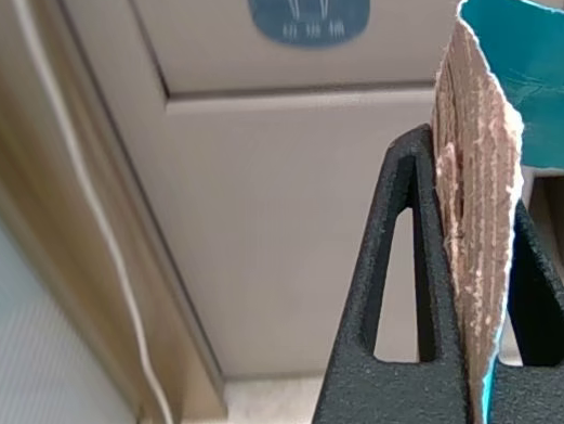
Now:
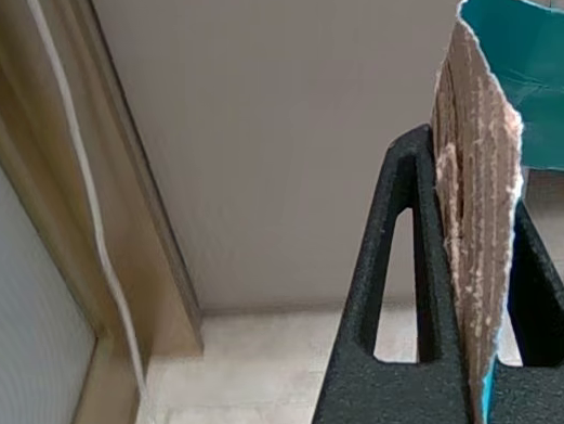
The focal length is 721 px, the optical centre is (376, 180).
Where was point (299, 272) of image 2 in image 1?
[312, 349]
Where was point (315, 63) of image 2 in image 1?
[329, 207]
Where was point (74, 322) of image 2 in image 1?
[119, 412]
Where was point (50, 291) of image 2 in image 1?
[101, 395]
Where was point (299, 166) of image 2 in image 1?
[313, 277]
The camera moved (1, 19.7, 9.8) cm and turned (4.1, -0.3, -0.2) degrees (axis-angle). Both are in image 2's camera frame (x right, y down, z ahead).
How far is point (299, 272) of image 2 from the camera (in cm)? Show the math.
Match in image 1: (312, 349)
Lens distortion: small
Corrected for the turn = (312, 349) rotated by (-4.1, 0.3, 0.2) degrees = (314, 404)
Parallax in y = 404 - 272 = 132 px
Pixels from centre = 404 - 180 = 224 px
Depth = (focal length * move down - pixels from centre * move ahead) / parallax = (721 * 19.7 - 224 * 9.8) / 132 = (14203.7 - 2195.2) / 132 = 12008.5 / 132 = 91.0 cm
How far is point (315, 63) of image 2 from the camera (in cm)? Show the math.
Match in image 1: (329, 207)
Lens distortion: small
Corrected for the turn = (329, 207) rotated by (-4.1, 0.3, 0.2) degrees = (332, 259)
Parallax in y = 259 - 63 = 196 px
Pixels from centre = 259 - 180 = 79 px
Depth = (focal length * move down - pixels from centre * move ahead) / parallax = (721 * 19.7 - 79 * 9.8) / 196 = (14203.7 - 774.2) / 196 = 13429.5 / 196 = 68.5 cm
